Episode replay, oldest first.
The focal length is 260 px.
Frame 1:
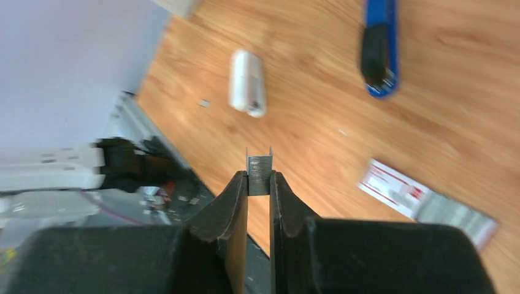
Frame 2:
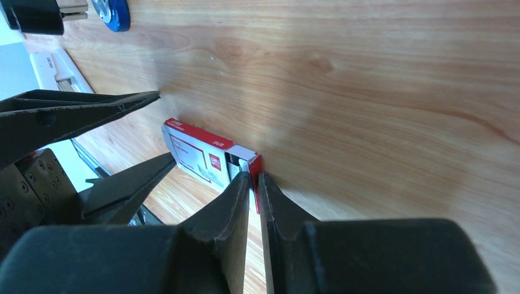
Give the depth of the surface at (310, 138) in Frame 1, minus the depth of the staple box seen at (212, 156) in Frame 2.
213 millimetres.
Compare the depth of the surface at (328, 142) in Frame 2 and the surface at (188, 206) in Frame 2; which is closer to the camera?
The surface at (328, 142) in Frame 2.
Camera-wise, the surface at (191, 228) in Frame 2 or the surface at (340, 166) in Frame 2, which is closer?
The surface at (191, 228) in Frame 2.
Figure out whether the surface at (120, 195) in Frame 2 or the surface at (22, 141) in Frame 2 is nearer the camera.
The surface at (22, 141) in Frame 2.
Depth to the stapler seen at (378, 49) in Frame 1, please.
Roughly 272 millimetres.
